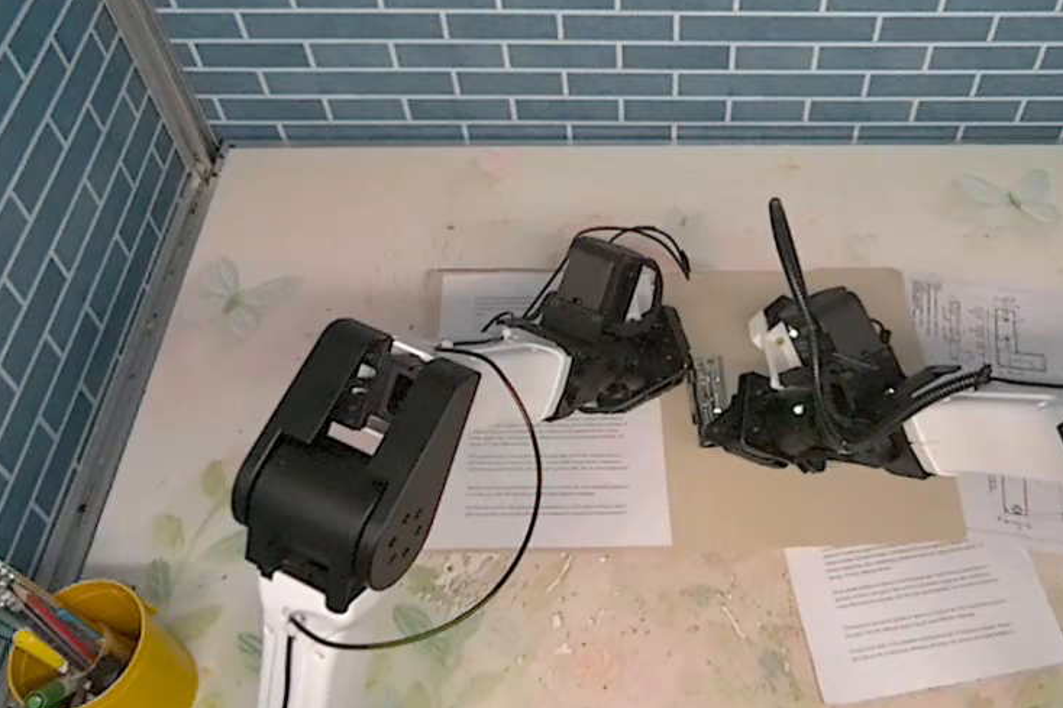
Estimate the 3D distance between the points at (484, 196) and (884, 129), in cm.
47.8
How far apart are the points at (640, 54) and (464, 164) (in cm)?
24.4
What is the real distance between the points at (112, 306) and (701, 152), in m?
0.651
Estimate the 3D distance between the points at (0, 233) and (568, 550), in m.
0.549
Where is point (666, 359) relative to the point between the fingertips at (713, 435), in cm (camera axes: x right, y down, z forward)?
-4.3, -7.5, -4.5
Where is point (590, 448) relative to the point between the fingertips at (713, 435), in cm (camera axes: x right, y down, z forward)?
-11.4, 1.1, -0.6
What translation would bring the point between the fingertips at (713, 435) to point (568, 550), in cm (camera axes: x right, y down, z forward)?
-12.8, 9.0, -6.0
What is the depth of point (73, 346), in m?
1.015
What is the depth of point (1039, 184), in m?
1.220
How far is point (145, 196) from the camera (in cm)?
117.2
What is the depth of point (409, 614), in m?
0.893
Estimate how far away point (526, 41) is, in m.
1.170
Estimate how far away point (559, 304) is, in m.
0.857
